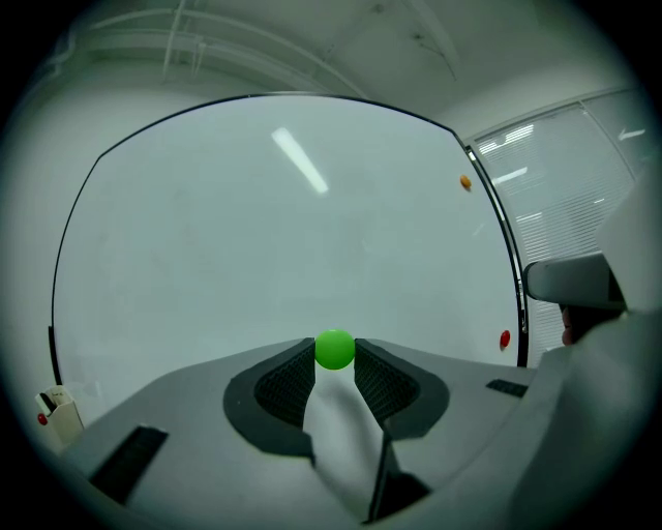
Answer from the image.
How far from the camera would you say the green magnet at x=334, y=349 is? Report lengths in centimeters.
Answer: 10
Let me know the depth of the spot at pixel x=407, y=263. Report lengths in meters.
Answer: 0.18
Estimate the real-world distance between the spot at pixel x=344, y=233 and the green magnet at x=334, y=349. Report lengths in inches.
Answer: 5
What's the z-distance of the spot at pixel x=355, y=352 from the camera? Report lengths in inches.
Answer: 4
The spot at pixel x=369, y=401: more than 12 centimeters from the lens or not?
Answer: nope
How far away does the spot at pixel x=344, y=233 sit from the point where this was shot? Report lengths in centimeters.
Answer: 17
